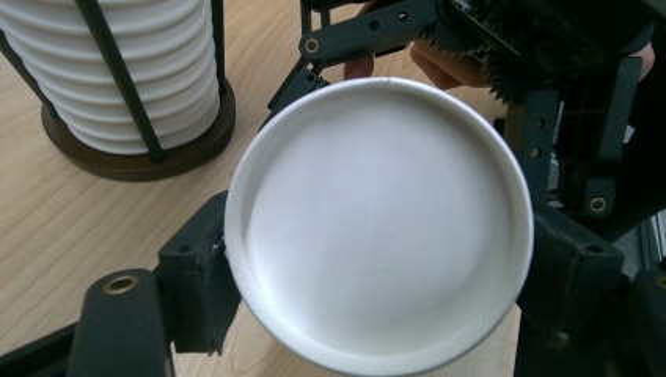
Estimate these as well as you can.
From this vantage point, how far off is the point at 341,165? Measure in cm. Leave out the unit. 7.0
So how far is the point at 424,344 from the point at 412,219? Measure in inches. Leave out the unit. 1.0
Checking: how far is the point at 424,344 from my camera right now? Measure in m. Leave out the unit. 0.067
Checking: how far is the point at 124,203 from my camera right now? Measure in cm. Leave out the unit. 18.6
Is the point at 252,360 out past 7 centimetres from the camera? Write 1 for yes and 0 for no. 1
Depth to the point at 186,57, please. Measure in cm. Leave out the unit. 16.2
